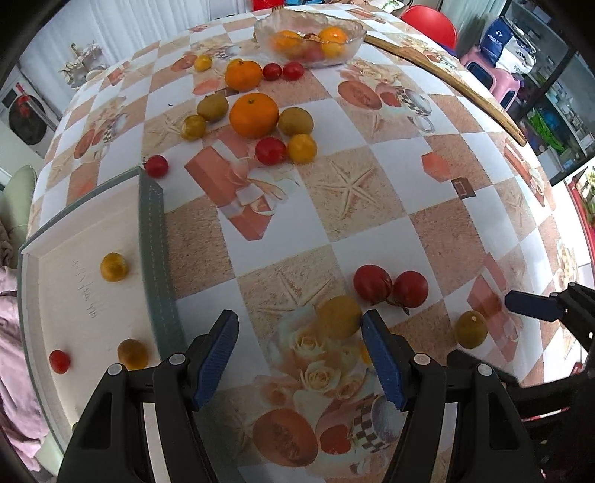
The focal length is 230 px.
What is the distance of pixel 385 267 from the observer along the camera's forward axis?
143 mm

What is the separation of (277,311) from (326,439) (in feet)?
0.314

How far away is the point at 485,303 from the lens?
13.8 centimetres

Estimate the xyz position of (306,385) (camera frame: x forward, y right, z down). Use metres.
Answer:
(0.125, 0.004, 0.081)

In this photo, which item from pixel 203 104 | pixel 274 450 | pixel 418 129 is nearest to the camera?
pixel 274 450

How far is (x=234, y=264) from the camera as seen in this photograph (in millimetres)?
142

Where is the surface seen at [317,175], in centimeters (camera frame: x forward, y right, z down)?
(15.8, 1.3, -5.6)

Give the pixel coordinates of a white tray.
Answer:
[67,297]

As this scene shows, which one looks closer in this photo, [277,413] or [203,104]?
[277,413]

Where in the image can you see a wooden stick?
(446, 77)

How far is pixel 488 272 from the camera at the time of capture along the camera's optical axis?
0.144 m

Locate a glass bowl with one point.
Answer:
(356,27)

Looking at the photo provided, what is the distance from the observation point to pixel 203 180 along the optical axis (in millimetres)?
157

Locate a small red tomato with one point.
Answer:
(60, 361)

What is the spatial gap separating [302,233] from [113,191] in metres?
0.148

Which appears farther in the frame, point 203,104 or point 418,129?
point 418,129

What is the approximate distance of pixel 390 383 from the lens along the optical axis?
6.9 centimetres

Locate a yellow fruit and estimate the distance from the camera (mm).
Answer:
(339, 316), 119 mm

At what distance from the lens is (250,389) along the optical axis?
123mm

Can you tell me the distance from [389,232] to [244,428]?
166 mm

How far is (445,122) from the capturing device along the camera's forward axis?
0.596ft

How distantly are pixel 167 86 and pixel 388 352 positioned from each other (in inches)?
13.09
